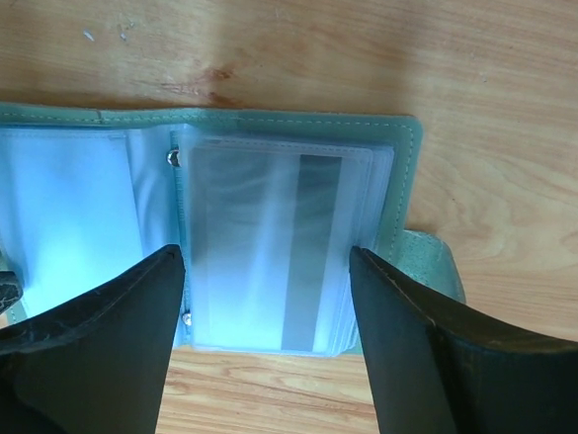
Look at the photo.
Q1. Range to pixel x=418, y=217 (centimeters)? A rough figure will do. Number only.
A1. 15

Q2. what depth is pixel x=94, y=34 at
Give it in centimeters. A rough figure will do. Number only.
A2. 12

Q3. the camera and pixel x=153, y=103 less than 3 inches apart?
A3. No

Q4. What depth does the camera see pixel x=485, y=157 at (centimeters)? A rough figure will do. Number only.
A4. 14

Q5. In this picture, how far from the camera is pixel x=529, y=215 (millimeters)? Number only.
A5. 153

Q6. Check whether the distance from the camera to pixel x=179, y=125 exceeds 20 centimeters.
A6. No

